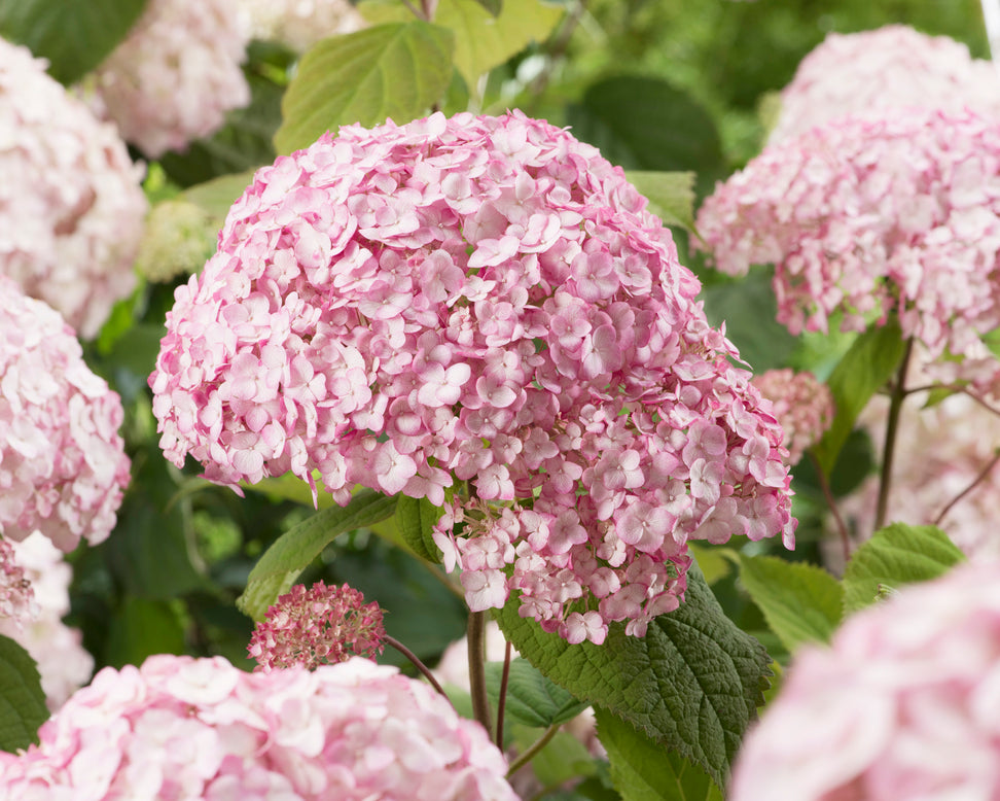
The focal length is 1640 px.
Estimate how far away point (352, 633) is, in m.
0.478
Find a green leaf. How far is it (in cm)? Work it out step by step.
Pixel: (664, 675)
Endpoints: (501, 628), (760, 700)
Apparent size = √((760 - 501)² + (700 - 628)²) = 269 px
Actual size ≈ 8.0 cm
Distance = focal length × actual size / apparent size = 1640 × 8.0 / 269 = 48.8 cm
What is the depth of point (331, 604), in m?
0.482
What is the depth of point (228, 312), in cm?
47.0
